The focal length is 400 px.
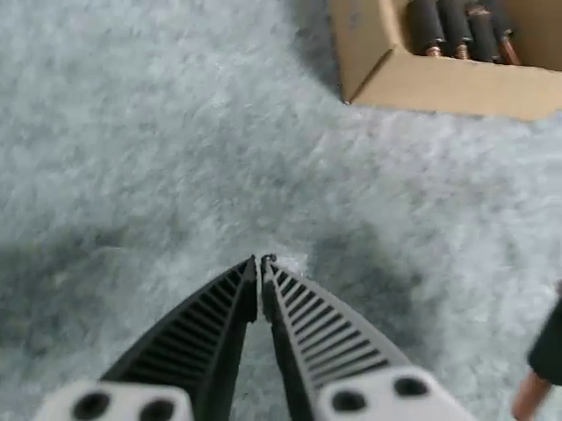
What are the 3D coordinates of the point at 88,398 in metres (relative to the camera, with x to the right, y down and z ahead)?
(-0.035, 0.034, 0.071)

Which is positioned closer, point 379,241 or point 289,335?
point 289,335

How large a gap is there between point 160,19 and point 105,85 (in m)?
0.053

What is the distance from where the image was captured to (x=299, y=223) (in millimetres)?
203

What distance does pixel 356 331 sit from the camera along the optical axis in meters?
0.095

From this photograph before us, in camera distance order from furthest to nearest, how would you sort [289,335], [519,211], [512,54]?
[512,54] → [519,211] → [289,335]

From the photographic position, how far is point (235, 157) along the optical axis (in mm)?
207

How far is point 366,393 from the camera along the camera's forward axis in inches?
2.96

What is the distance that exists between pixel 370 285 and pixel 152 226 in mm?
110

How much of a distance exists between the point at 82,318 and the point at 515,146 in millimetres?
273

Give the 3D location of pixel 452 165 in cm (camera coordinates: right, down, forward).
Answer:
(10.5, -2.8, 24.4)

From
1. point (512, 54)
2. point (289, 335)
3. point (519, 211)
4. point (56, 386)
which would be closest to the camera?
point (289, 335)

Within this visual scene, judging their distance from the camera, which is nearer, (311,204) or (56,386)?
(56,386)

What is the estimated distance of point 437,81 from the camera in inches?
8.67

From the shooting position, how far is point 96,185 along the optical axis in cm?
18.2

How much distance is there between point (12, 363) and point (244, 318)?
103 mm

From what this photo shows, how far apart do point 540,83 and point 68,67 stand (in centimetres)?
26.3

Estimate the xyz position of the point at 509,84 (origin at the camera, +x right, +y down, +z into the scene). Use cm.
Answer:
(13.4, -7.4, 23.3)

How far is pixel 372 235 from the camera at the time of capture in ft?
0.692

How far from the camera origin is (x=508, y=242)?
0.758ft

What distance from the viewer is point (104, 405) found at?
0.071 meters

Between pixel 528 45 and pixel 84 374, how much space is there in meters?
0.326

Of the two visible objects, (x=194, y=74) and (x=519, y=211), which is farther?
(x=519, y=211)
